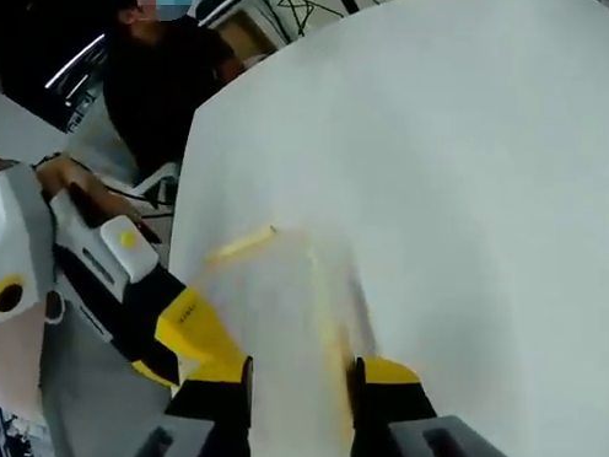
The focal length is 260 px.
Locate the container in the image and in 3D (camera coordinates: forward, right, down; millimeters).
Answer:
(286, 312), at (201, -14, 68)

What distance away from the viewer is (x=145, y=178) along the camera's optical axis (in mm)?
745

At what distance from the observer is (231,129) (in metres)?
0.353

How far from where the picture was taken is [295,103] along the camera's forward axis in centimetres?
30.3

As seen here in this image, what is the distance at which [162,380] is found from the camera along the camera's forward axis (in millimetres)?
134

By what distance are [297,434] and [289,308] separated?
0.350 ft

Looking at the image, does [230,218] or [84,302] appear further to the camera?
[230,218]

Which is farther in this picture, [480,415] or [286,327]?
[286,327]

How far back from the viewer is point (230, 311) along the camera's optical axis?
9.01 inches

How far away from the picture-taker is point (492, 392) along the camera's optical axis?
4.19 inches

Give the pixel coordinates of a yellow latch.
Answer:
(337, 361)

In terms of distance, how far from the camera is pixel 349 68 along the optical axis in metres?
0.284

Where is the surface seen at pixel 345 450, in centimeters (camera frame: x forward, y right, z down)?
(13.4, 3.1, 16.0)

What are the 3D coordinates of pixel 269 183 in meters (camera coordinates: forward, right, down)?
(0.265, -0.036, -0.047)

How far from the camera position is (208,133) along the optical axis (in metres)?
0.391

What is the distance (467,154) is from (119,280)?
0.798 feet

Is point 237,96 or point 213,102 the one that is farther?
point 213,102

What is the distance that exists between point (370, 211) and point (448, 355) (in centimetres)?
12.3

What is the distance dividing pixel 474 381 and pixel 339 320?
10.9cm
